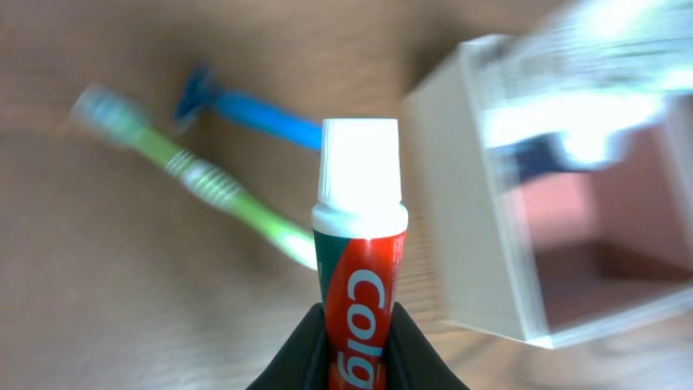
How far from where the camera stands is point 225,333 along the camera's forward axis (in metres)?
0.232

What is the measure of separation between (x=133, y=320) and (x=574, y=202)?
0.390 metres

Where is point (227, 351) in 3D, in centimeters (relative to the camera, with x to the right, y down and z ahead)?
(-8.0, 10.3, 23.0)

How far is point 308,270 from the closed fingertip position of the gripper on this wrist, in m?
0.166

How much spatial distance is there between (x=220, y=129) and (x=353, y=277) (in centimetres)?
21.9

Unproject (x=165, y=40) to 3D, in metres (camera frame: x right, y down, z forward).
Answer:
(-0.135, -0.114, 0.256)

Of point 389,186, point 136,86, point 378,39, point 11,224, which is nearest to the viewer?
point 389,186

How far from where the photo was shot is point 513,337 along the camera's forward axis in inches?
8.22

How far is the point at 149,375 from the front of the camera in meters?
0.214

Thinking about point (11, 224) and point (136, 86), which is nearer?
point (11, 224)

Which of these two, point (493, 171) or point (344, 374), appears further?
point (493, 171)

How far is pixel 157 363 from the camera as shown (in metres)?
0.216

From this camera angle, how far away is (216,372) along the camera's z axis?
0.740 feet

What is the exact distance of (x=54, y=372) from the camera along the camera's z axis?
0.199 m

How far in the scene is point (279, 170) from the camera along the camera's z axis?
0.265 m

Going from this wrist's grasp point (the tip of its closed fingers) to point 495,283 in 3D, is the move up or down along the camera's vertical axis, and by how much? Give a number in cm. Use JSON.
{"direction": "down", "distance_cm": 2.1}

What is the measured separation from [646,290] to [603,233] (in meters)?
0.078

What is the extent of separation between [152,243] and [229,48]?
6.11 inches

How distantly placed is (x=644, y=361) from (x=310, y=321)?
42.7cm

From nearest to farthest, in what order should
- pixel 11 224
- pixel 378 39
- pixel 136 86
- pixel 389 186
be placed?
1. pixel 389 186
2. pixel 11 224
3. pixel 136 86
4. pixel 378 39

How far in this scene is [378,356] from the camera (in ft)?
0.249

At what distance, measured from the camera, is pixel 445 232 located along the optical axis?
0.870 feet

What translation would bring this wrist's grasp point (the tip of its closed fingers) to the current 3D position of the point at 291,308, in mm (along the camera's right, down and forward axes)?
(-40, 46, 153)

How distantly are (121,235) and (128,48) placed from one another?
0.435ft

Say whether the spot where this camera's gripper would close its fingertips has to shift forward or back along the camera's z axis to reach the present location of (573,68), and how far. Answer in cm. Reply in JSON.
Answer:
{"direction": "forward", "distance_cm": 7.6}

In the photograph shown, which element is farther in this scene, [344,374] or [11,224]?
[11,224]

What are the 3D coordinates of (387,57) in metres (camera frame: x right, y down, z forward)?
(0.034, -0.124, 0.315)
